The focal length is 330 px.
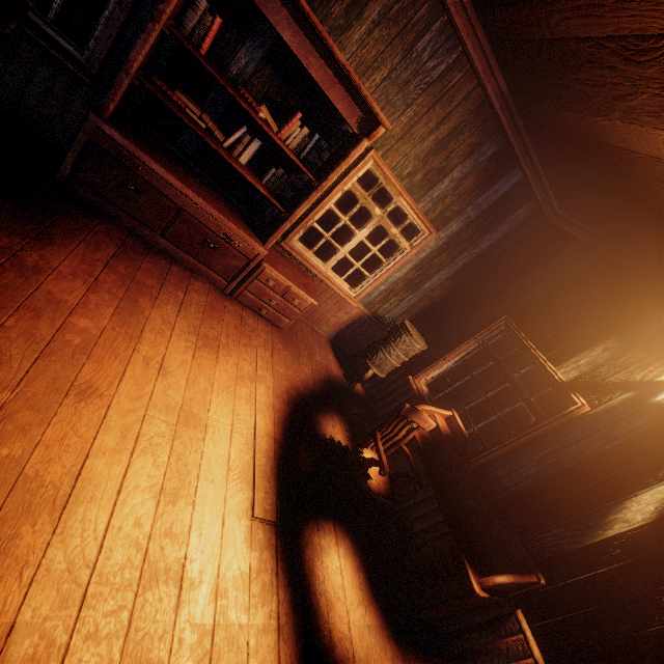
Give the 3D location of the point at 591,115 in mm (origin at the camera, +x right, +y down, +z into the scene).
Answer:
(2277, -1895, 2908)

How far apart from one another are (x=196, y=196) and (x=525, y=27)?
3.36 meters

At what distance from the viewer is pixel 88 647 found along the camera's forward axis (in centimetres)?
153

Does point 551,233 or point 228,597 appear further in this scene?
point 551,233

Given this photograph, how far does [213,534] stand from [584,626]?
10.3ft

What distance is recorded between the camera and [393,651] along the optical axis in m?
2.81

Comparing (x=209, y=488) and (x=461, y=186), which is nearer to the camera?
(x=209, y=488)

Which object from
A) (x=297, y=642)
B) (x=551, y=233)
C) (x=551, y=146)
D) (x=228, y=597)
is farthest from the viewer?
(x=551, y=233)

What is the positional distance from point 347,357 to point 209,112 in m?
4.06

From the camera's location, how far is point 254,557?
2.40 m

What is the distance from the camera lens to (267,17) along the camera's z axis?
2807 mm

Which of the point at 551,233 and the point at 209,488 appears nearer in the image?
the point at 209,488

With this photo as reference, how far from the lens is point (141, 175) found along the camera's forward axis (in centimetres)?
331

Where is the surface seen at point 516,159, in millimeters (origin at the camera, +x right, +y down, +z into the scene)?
(2409, -2260, 4344)

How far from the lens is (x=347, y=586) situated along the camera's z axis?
286cm

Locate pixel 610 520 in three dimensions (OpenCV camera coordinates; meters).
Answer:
(2.49, 1.68, 2.97)

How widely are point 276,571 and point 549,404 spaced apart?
1282cm

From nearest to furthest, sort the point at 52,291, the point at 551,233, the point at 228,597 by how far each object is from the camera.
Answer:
the point at 228,597
the point at 52,291
the point at 551,233

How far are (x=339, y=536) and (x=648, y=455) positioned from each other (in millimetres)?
2918

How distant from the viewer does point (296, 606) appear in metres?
2.41

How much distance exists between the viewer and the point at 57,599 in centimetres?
155

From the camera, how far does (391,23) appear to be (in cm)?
333

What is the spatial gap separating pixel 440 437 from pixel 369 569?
5.83ft
